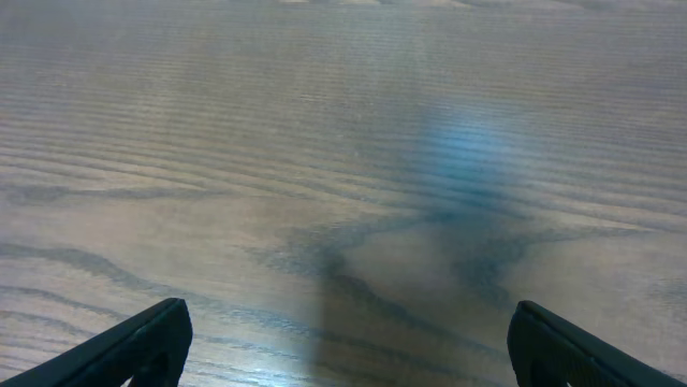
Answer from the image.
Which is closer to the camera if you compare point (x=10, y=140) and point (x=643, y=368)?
point (x=643, y=368)
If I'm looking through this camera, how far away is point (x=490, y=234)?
20.3 cm
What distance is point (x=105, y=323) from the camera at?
20.3 cm
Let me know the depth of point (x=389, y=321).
18.9 cm
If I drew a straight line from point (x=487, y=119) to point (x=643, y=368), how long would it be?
19.6 cm
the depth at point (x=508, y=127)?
23.0 cm
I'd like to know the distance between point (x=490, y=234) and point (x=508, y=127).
7.7 cm
